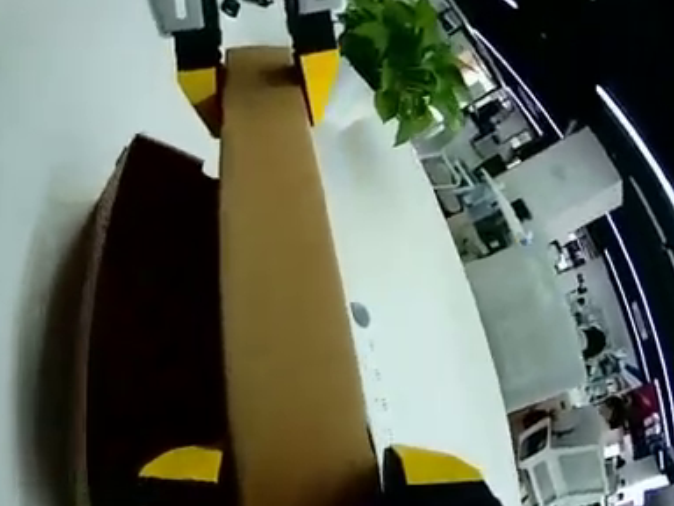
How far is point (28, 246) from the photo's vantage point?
213 millimetres

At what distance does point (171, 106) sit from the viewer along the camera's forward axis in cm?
41.0

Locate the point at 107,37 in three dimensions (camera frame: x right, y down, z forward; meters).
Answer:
(-0.300, -0.306, 0.373)

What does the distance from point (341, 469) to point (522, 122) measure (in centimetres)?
610.7

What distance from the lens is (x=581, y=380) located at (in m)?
0.839

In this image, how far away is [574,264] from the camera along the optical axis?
488.8 cm

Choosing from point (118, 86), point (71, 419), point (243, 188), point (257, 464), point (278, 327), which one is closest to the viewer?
point (257, 464)

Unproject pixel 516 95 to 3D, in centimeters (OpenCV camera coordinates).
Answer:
(289.6, -251.0, 501.7)

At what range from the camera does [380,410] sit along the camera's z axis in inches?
17.75

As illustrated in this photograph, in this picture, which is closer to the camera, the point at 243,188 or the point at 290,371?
the point at 290,371

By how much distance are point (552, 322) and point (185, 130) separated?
102.6cm

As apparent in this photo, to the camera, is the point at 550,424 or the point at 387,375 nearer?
the point at 387,375

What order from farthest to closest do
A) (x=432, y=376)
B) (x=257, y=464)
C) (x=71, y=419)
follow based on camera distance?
(x=432, y=376) > (x=71, y=419) > (x=257, y=464)

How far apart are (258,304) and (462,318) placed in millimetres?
808

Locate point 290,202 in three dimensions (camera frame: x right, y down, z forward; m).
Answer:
(-0.017, -0.019, 0.138)

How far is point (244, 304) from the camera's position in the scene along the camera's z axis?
111mm

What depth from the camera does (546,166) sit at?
475.5 centimetres

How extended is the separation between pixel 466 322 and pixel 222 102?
80.6 centimetres

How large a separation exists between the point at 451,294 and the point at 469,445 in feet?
1.186

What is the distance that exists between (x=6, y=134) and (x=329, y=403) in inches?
13.95

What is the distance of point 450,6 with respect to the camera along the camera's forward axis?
5.198 metres

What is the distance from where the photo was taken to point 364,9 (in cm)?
60.0

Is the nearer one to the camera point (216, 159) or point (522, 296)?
point (216, 159)
